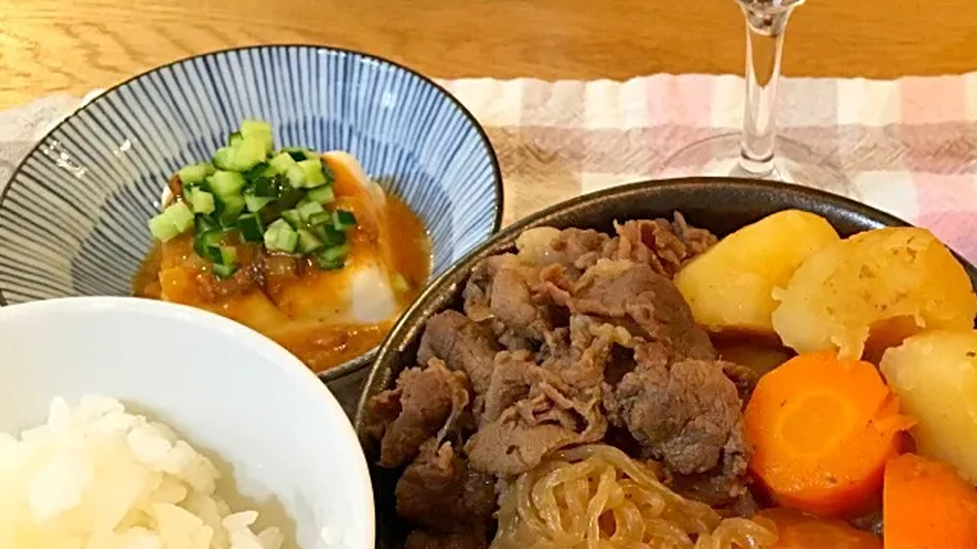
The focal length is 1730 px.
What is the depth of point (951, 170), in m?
0.53
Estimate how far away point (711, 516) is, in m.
0.39
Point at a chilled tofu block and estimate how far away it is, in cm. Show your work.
Location: (307, 282)
Endpoints: (139, 292), (426, 255)
Size in the image = sqrt((426 - 139)^2 + (292 - 255)^2) = 289 px
True size: about 8.0 cm
Distance from the camera = focal length * true size / size in the image = 1730 * 8.0 / 289 = 47.9 cm
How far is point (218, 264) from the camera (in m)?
0.47
